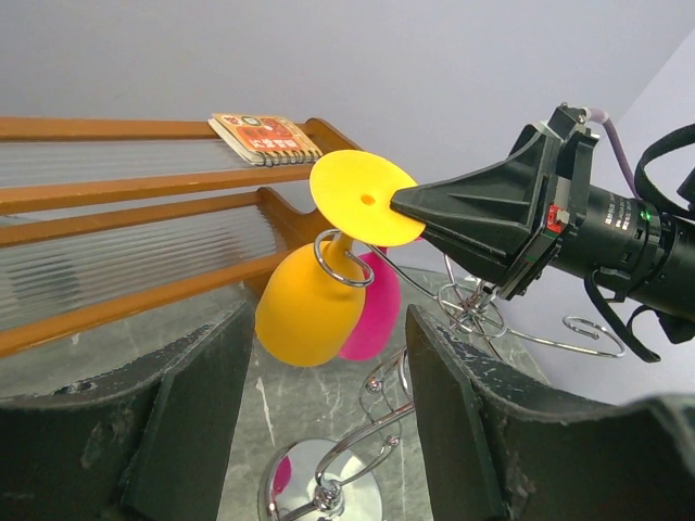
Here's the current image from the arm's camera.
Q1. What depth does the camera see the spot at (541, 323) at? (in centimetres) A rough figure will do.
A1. approx. 95 centimetres

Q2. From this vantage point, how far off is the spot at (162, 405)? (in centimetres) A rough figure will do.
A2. approx. 8 centimetres

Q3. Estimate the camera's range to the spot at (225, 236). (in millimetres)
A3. approx. 537 millimetres

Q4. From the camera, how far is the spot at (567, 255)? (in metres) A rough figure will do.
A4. approx. 0.25 metres

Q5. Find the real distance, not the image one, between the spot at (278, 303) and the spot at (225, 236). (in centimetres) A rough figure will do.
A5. approx. 25 centimetres

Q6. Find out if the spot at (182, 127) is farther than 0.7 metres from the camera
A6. no

